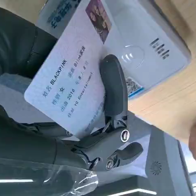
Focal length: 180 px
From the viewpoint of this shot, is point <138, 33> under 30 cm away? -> yes
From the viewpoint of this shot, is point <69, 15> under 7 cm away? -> no
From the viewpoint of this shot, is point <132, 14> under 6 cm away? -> no
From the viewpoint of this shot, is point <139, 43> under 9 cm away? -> no
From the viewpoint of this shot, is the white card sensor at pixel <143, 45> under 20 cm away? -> yes
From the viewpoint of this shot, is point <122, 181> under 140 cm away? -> no
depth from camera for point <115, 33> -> 13.8 cm
